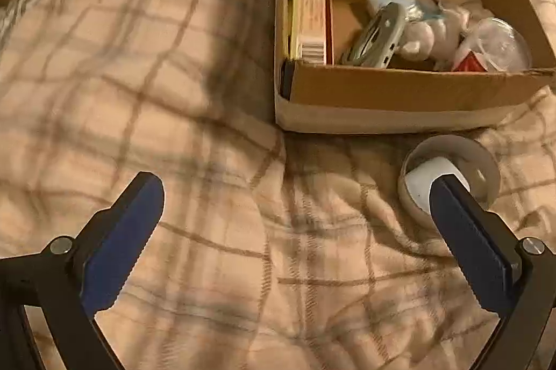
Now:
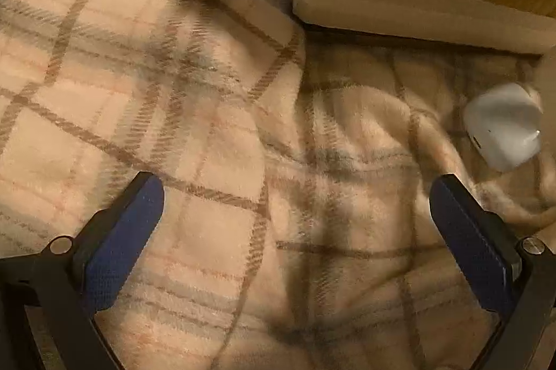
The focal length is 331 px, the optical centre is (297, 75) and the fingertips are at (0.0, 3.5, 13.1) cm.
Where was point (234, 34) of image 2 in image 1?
[236, 145]
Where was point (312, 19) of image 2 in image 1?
[289, 128]
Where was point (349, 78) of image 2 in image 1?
[318, 167]
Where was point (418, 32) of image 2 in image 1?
[366, 130]
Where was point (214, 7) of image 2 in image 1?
[221, 126]
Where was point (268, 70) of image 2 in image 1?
[261, 166]
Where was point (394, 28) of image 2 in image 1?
[349, 130]
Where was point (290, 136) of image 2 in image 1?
[280, 210]
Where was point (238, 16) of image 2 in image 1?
[238, 133]
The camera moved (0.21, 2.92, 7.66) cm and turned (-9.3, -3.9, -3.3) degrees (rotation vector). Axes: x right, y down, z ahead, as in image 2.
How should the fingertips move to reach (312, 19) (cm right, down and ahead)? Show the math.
Same point in image 1: (289, 128)
Lens distortion: small
Corrected for the turn = (289, 128) rotated by (9.3, 3.9, 3.3) degrees = (310, 74)
Shift in y = 74 - 19 = 55 px
Pixels from centre = 74 - 75 = -1 px
Depth = (focal length * move down - pixels from centre * move ahead) / shift = (331 * 2.92 - (-1) * 7.66) / 55 = (966.52 - (-7.66)) / 55 = 974.18 / 55 = 17.7 cm
Right of the camera = (x - centre x) * depth / focal length = (312 - 297) * 17.7 / 331 = 0.8 cm
Down from the camera = (y - centre y) * depth / focal length = (19 - 75) * 17.7 / 331 = -3.0 cm
Offset = (right, down, depth) - fingertips = (0.8, -3.0, 17.7) - (0.0, 3.5, 13.1) = (0.8, -6.5, 4.6) cm
Would the fingertips close on that exact spot? no
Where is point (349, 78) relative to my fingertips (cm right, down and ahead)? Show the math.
Same point in image 1: (318, 167)
Lens distortion: too large to triangulate
Depth by eye: about 17.6 cm
Right of the camera = (x - centre x) * depth / focal length = (349 - 297) * 17.6 / 331 = 2.8 cm
Down from the camera = (y - centre y) * depth / focal length = (78 - 75) * 17.6 / 331 = 0.2 cm
Offset = (right, down, depth) - fingertips = (2.8, 0.2, 17.6) - (0.0, 3.5, 13.1) = (2.8, -3.3, 4.5) cm
Would the fingertips close on that exact spot? no
